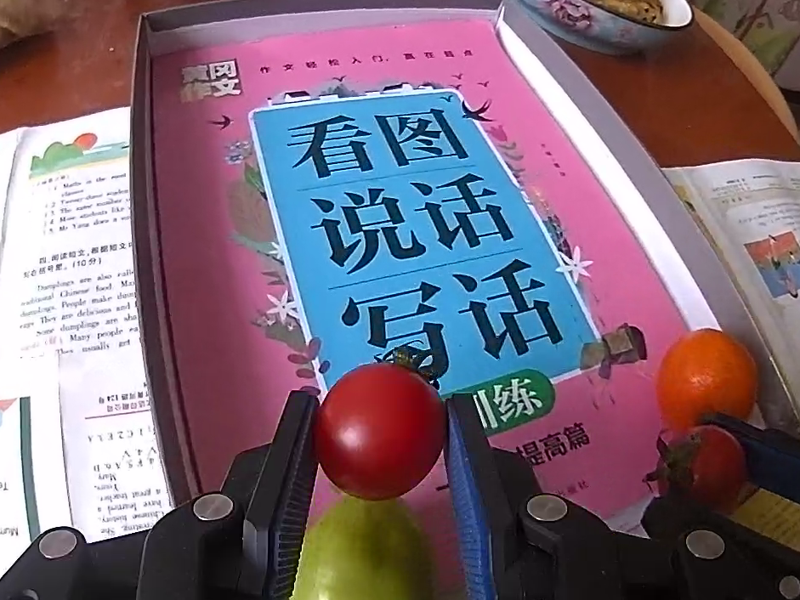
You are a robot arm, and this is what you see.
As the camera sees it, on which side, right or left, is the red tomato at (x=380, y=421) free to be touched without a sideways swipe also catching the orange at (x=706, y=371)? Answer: left
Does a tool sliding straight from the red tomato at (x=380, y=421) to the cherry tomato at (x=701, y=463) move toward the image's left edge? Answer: no
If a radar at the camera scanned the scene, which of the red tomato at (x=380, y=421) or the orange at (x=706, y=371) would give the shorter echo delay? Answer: the red tomato
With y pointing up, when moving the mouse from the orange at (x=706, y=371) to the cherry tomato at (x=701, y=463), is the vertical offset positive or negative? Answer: negative
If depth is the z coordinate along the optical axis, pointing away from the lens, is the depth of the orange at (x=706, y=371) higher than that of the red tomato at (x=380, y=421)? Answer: yes
